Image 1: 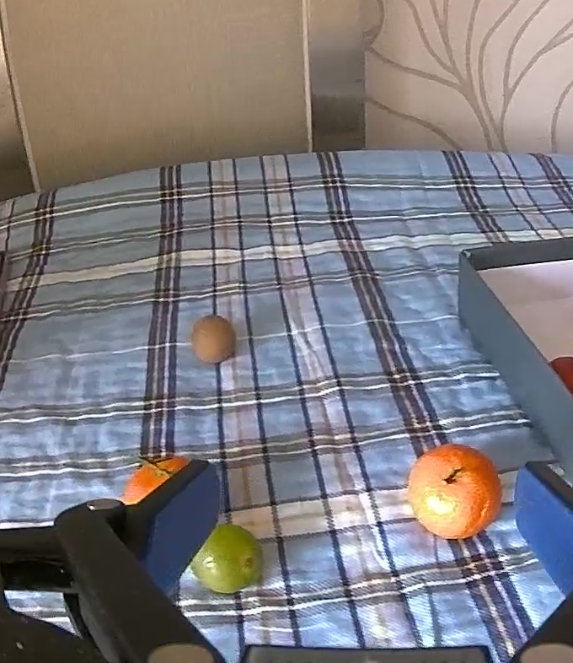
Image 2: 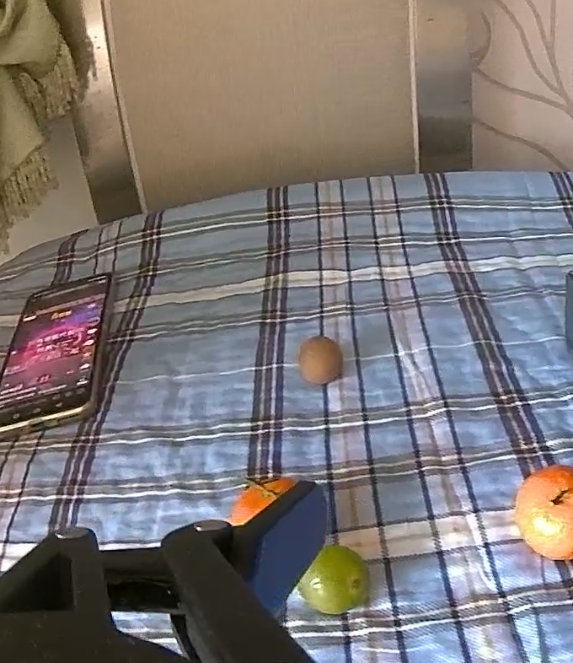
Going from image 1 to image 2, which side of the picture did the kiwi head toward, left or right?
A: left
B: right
B
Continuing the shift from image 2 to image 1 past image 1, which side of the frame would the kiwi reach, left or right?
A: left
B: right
A
